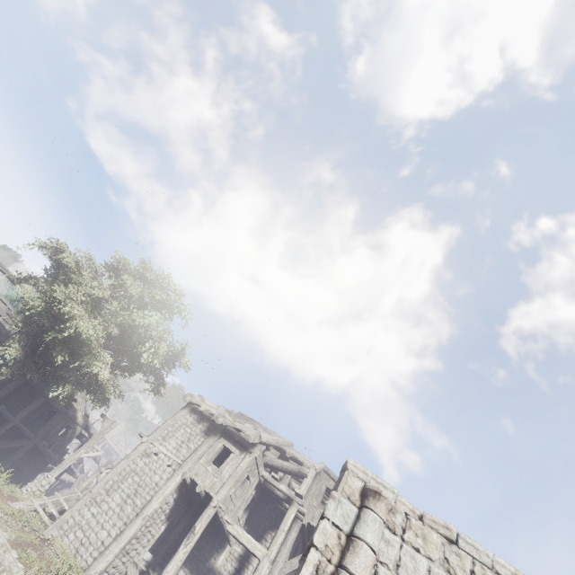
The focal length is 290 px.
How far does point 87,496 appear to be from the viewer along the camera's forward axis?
12789 millimetres

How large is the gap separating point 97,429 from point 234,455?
55855mm

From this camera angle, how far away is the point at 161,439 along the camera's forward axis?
15117mm

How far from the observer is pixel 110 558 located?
436 inches

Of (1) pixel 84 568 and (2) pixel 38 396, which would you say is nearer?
(1) pixel 84 568

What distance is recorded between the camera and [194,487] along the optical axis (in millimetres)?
14305

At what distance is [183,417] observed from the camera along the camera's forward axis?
16.3 m

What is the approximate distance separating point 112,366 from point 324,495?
55.6 ft

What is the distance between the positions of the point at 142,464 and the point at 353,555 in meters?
12.0

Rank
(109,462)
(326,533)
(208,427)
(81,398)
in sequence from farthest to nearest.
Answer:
(81,398) > (109,462) > (208,427) > (326,533)

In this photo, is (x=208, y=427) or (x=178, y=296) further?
(x=178, y=296)

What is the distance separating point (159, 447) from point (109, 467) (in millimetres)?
15271

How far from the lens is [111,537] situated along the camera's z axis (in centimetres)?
1161

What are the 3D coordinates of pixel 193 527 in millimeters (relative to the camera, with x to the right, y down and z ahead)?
(-3921, 10038, 12008)

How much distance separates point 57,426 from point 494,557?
3047 centimetres

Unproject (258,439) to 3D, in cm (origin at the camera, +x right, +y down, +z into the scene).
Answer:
(-147, 768, 1450)

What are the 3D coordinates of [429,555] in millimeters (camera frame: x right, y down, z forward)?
(3132, 5936, 6363)

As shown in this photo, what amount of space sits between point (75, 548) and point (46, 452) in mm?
14291

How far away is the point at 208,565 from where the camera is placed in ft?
47.6

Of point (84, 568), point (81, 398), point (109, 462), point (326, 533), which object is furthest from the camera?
point (81, 398)

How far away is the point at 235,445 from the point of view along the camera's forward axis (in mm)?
15023

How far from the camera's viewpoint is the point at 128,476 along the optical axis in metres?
13.6

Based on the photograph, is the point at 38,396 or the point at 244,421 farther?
the point at 38,396
